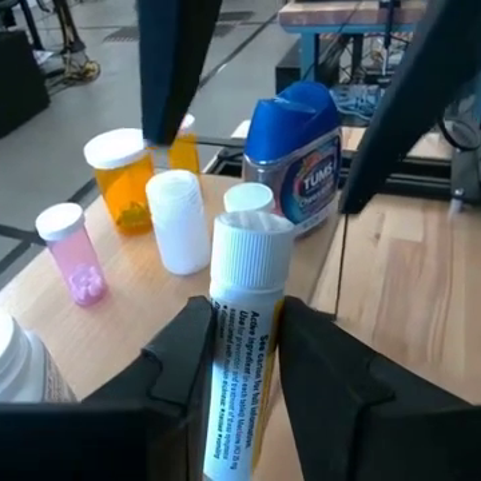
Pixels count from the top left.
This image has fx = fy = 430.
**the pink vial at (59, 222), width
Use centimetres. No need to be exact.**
Around 2 cm

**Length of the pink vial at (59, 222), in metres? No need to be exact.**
Around 0.06 m

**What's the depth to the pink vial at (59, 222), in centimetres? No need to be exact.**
Around 24 cm

